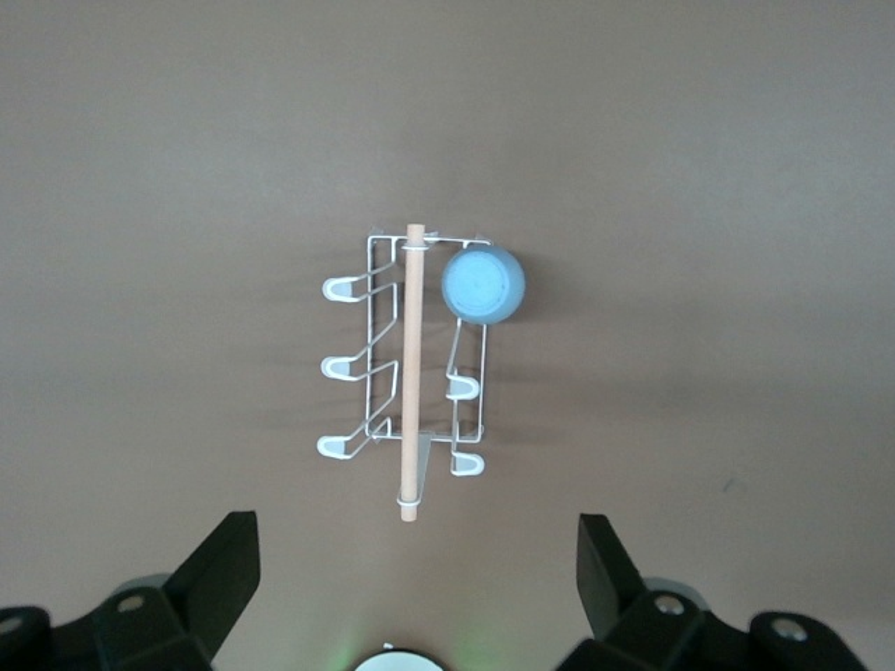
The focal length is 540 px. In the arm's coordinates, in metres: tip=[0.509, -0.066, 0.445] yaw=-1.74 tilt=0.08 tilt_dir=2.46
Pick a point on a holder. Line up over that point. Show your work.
Holder: pixel (463, 387)
Going straight down, the gripper lands at: (459, 333)
Error right in the picture: about 0.008 m
Error up in the picture: about -0.023 m
Picture right, in the arm's axes = (cos(yaw), sin(yaw)) = (cos(-1.74), sin(-1.74)) = (-0.168, -0.986)
Picture up, in the arm's axes = (-sin(yaw), cos(yaw)) = (0.986, -0.168)
Move = error right * picture right + error up * picture up = 0.008 * (-0.168, -0.986) + (-0.023) * (0.986, -0.168) = (-0.024, -0.004) m
Goal = tip + move = (0.509, -0.066) + (-0.024, -0.004) = (0.485, -0.070) m
Distance to move = sqrt((-0.024)^2 + (-0.004)^2) = 0.024 m
Lined up before moving (within 0.02 m)? 0.024 >= 0.02, so no
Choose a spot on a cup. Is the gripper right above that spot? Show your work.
Cup: pixel (484, 284)
Going straight down, the gripper lands at: (459, 333)
Error right in the picture: about 0.026 m
Error up in the picture: about 0.063 m
Picture right, in the arm's axes = (cos(yaw), sin(yaw)) = (cos(-1.74), sin(-1.74)) = (-0.168, -0.986)
Picture up, in the arm's axes = (-sin(yaw), cos(yaw)) = (0.986, -0.168)
Move = error right * picture right + error up * picture up = 0.026 * (-0.168, -0.986) + 0.063 * (0.986, -0.168) = (0.058, -0.036) m
Goal = tip + move = (0.509, -0.066) + (0.058, -0.036) = (0.567, -0.102) m
Distance to move = sqrt(0.058^2 + (-0.036)^2) = 0.068 m
Lined up (within 0.02 m)? 0.068 >= 0.02, so no
